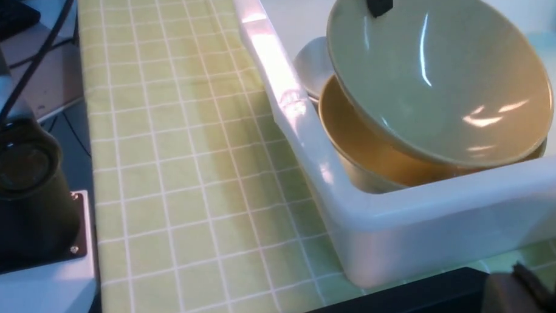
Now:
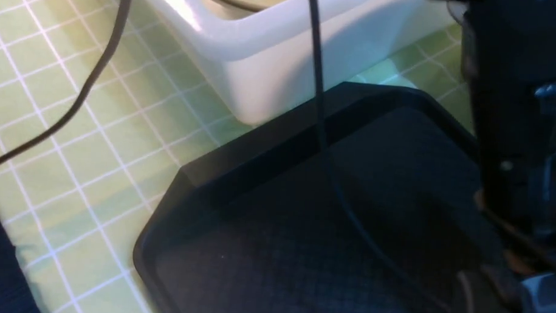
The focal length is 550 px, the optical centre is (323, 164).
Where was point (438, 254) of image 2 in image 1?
out of view
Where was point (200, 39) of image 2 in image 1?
[334, 204]
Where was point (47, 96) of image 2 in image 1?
[181, 216]
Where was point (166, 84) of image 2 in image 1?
[289, 228]
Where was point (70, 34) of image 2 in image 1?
[217, 162]
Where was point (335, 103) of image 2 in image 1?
[453, 289]
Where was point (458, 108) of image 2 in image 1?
out of view
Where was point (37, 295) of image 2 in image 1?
out of view
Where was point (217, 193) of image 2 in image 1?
out of view
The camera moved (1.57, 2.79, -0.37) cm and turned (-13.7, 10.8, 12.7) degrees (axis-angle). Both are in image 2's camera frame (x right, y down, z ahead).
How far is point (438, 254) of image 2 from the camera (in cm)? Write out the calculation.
In image 1: out of view, so can't triangulate
Depth by eye ≈ 42.3 cm
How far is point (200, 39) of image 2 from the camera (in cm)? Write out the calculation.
In image 1: (334, 204)
Lens distortion: small
Without the rotation = (334, 204) rotated by (13.7, -10.8, -12.7) degrees = (223, 80)
Parallax in y = 80 - 39 = 41 px
Pixels from centre = 80 - 164 = -84 px
Depth = (focal length * move down - pixels from centre * move ahead) / parallax = (550 * 2.79 - (-84) * (-0.37)) / 41 = (1534.5 - 31.08) / 41 = 1503.42 / 41 = 36.7 cm
